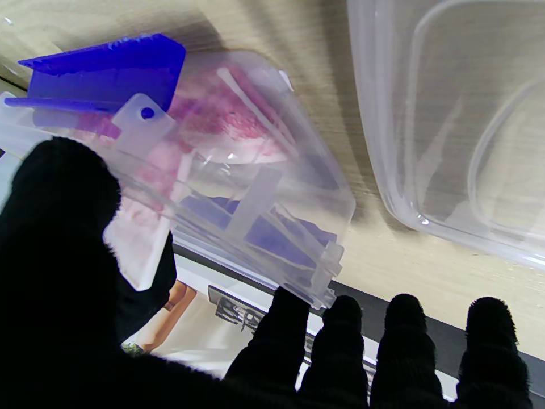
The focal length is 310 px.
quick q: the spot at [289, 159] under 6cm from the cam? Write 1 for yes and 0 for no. 0
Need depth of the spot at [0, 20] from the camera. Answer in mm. 217mm.
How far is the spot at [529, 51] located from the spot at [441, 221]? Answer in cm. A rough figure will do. 10cm.
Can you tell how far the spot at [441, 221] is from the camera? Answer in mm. 146mm.
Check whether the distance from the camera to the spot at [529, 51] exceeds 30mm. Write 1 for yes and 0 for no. 1
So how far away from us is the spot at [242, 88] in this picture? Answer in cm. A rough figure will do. 12cm.
